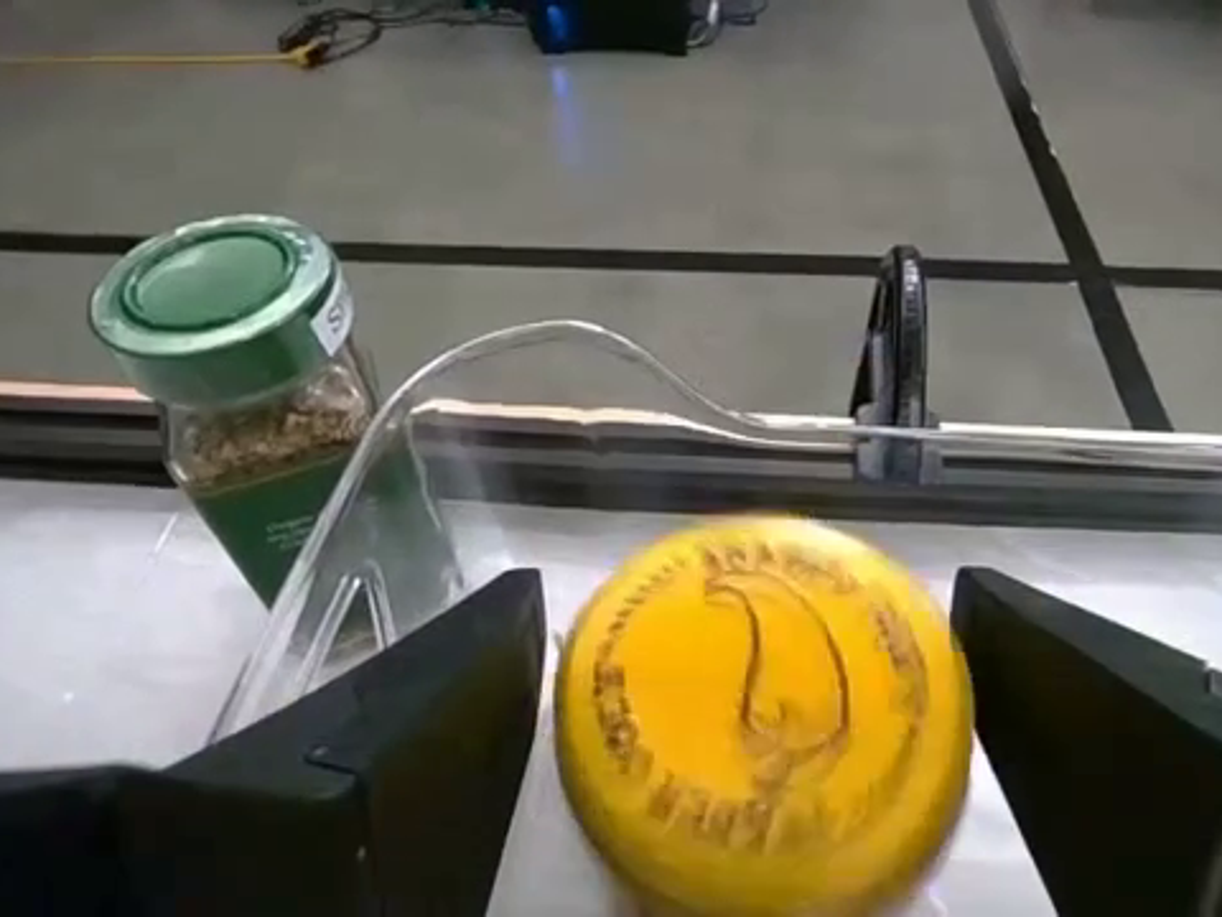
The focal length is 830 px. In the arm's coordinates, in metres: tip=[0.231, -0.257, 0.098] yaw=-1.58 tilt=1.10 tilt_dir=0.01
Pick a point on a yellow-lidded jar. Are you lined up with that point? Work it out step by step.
Yellow-lidded jar: pixel (759, 714)
Going straight down, the gripper lands at: (757, 602)
Error right in the image ~ -0.002 m
Error up in the image ~ -0.022 m
Image right, in the arm's axes = (cos(yaw), sin(yaw)) = (cos(-1.58), sin(-1.58)) = (-0.009, -1.000)
Image up, in the arm's axes = (-sin(yaw), cos(yaw)) = (1.000, -0.009)
Move = error right * image right + error up * image up = -0.002 * (-0.009, -1.000) + (-0.022) * (1.000, -0.009) = (-0.022, 0.002) m
Goal = tip + move = (0.231, -0.257) + (-0.022, 0.002) = (0.209, -0.255) m
Distance to move = sqrt((-0.022)**2 + 0.002**2) = 0.022 m
Lined up (within 0.02 m)? 0.022 >= 0.02, so no
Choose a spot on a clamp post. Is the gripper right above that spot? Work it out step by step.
Clamp post: pixel (899, 357)
Going straight down, the gripper lands at: (757, 602)
Error right in the image ~ 0.053 m
Error up in the image ~ 0.128 m
Image right, in the arm's axes = (cos(yaw), sin(yaw)) = (cos(-1.58), sin(-1.58)) = (-0.009, -1.000)
Image up, in the arm's axes = (-sin(yaw), cos(yaw)) = (1.000, -0.009)
Move = error right * image right + error up * image up = 0.053 * (-0.009, -1.000) + 0.128 * (1.000, -0.009) = (0.128, -0.054) m
Goal = tip + move = (0.231, -0.257) + (0.128, -0.054) = (0.359, -0.311) m
Distance to move = sqrt(0.128**2 + (-0.054)**2) = 0.139 m
Lined up (within 0.02 m)? 0.139 >= 0.02, so no
